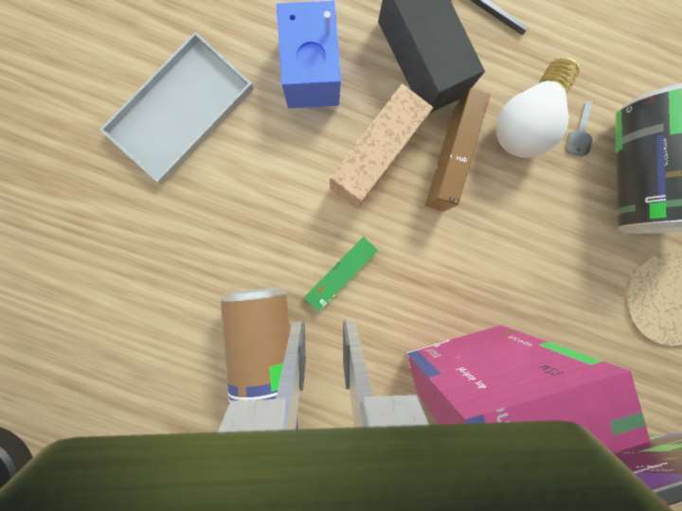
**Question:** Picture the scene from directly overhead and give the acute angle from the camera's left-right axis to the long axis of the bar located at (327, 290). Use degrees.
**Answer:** 46

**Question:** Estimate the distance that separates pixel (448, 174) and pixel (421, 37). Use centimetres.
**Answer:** 11

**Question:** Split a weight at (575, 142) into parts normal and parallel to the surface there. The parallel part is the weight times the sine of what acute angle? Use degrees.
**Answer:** 0

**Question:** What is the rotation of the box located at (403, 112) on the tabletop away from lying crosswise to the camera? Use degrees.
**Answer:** 53

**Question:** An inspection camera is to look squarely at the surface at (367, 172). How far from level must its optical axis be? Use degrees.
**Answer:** 90

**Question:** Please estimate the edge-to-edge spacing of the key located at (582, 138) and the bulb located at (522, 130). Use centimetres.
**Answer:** 3

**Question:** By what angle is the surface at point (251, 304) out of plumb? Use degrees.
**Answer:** 84

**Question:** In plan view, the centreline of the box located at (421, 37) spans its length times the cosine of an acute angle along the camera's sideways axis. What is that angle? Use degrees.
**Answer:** 64

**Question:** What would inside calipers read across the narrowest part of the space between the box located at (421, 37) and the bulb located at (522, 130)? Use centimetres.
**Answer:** 3

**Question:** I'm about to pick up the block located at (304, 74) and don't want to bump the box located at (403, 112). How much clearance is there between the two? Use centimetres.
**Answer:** 4

